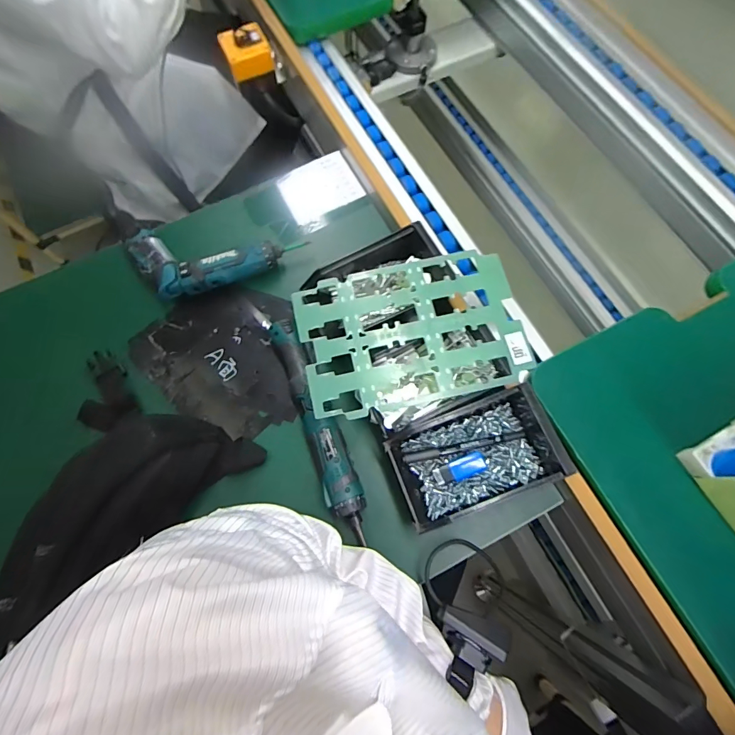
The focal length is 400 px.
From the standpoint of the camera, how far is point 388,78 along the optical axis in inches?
31.60

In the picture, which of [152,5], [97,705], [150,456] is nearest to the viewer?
[97,705]

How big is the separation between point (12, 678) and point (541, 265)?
1122mm

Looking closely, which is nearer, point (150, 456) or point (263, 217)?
point (150, 456)

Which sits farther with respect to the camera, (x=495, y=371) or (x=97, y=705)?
(x=495, y=371)

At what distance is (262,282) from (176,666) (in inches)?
18.57

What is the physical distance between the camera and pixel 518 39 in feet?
2.643

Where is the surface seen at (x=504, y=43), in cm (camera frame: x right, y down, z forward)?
(28.2, -66.6, 83.2)

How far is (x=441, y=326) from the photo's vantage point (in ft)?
1.517

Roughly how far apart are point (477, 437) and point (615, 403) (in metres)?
0.176

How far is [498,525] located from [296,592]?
302 millimetres

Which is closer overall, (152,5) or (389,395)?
(389,395)

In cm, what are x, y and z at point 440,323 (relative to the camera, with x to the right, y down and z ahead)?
(8.4, -5.1, 46.3)

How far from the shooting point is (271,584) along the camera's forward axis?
22.7 centimetres

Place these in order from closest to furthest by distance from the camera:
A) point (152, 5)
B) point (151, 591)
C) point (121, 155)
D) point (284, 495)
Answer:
point (151, 591)
point (284, 495)
point (152, 5)
point (121, 155)

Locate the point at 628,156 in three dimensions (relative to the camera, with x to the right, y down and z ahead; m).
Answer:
(0.460, -0.372, 0.714)

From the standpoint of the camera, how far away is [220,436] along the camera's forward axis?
0.492 m

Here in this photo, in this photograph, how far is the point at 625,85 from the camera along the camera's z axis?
2.201 ft

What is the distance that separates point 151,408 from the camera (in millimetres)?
524

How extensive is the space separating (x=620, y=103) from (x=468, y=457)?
0.678 meters

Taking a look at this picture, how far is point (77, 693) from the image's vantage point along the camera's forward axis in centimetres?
15.7

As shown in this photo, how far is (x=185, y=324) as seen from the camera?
1.839 feet

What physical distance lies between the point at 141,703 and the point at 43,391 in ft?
2.121
